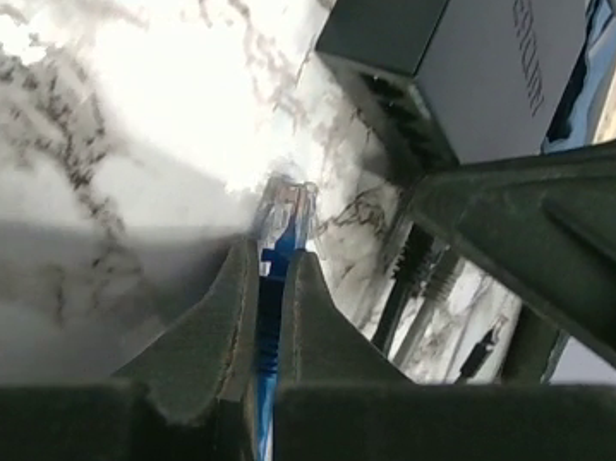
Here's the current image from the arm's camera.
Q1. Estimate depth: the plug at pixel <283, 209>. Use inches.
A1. about 6.1 in

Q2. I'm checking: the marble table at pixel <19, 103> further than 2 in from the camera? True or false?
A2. true

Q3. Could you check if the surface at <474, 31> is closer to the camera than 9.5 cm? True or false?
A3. false

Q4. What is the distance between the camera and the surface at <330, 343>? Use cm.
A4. about 9.1 cm

